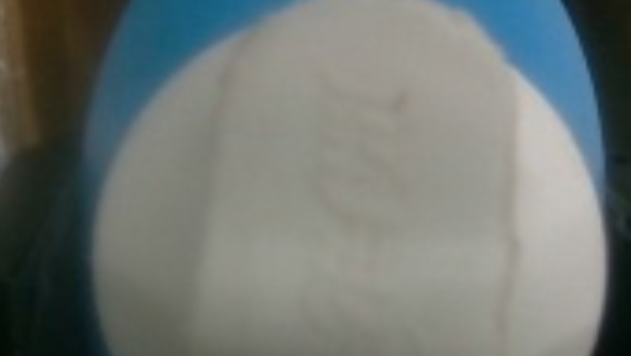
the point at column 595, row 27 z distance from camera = 5.3 in
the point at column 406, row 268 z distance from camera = 2.7 in
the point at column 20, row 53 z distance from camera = 4.4 in
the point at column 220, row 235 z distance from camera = 2.7 in
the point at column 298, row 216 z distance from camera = 2.7 in
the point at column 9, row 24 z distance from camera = 4.5 in
